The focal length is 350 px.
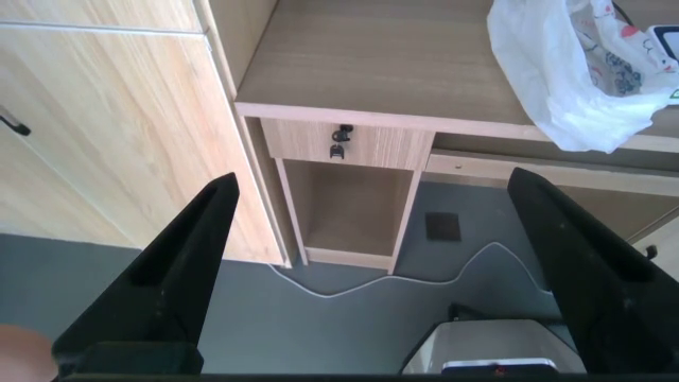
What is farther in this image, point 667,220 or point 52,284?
point 52,284

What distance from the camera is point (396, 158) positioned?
1.857 ft

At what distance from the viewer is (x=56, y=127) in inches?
22.30

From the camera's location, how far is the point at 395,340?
914mm

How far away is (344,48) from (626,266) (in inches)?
21.49

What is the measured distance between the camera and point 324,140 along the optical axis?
21.26 inches

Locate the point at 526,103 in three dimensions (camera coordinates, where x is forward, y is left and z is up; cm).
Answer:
(46.2, -25.9, 13.0)

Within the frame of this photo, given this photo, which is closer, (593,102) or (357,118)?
(593,102)

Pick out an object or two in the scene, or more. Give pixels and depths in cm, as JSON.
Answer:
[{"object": "open cubby", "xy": [345, 207], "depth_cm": 100.7}]

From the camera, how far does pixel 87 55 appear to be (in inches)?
17.38

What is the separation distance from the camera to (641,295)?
0.251 feet

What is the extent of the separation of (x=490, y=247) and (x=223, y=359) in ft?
2.75

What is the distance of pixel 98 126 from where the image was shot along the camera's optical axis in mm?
552

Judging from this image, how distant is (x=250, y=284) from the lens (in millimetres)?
1009

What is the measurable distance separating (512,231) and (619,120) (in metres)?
0.78

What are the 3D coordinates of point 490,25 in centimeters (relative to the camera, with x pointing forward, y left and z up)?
(54.2, -24.7, 27.8)

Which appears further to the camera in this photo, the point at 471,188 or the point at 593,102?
the point at 471,188

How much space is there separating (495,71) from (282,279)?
77.5 centimetres
